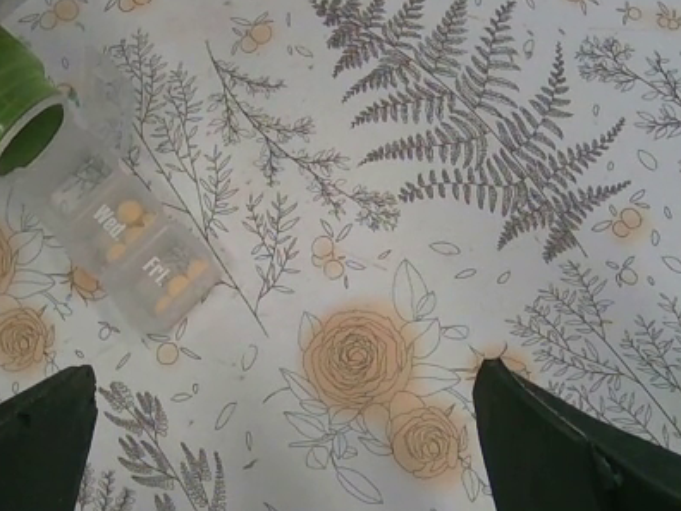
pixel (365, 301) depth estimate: 27.4 cm
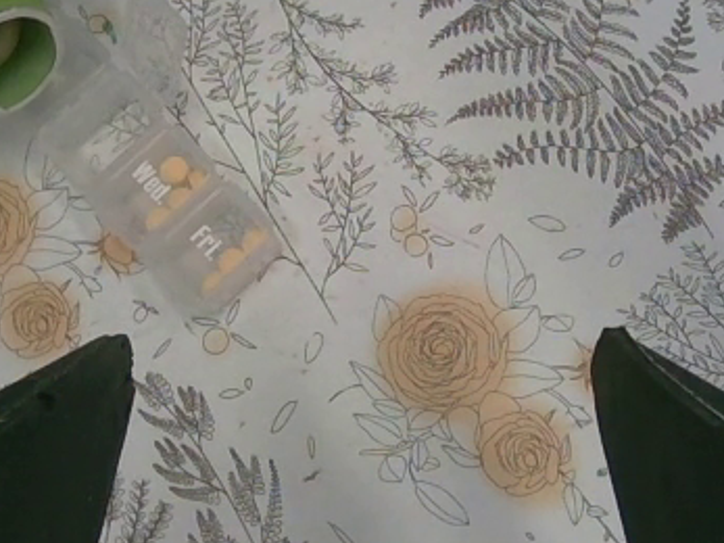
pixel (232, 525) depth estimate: 26.7 cm
